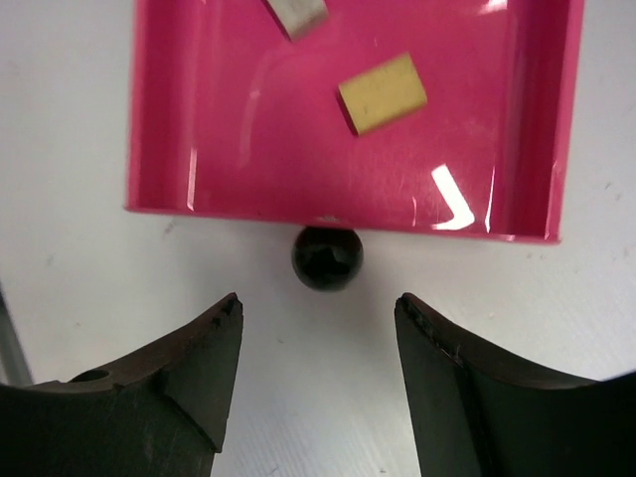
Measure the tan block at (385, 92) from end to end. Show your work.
Real size ≈ 3.2 cm
Endpoints: (348, 110), (418, 78)
Apparent size = sqrt((418 - 348)^2 + (110 - 78)^2) = 77 px
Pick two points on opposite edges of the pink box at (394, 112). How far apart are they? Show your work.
Real size ≈ 16.7 cm
Endpoints: (132, 101), (570, 121)
Apparent size = sqrt((570 - 132)^2 + (121 - 101)^2) = 438 px
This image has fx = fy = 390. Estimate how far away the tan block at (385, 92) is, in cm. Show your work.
Distance from the camera = focal length * real size / apparent size = 390 * 3.2 / 77 = 16.2 cm
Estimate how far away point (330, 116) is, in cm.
17.1
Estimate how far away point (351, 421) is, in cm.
20.5
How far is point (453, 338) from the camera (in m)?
0.10
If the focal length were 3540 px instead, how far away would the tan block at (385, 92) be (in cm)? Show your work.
Distance from the camera = focal length * real size / apparent size = 3540 * 3.2 / 77 = 147.1 cm
